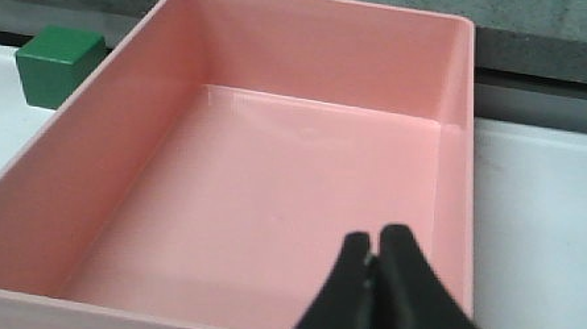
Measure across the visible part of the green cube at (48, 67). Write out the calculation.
Physical span ≈ 6.8 cm
Edges: (24, 92), (85, 31)
Span in pixels = √((85 − 24)² + (92 − 31)²) = 86 px
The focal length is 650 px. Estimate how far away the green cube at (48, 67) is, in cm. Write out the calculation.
Depth = focal length × physical span ÷ span in pixels = 650 × 6.8 ÷ 86 = 51.4 cm
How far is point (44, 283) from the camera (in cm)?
36.9
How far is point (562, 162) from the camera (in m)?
0.552
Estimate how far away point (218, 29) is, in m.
0.548
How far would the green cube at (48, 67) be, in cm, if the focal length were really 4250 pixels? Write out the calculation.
Depth = focal length × physical span ÷ span in pixels = 4250 × 6.8 ÷ 86 = 336.0 cm
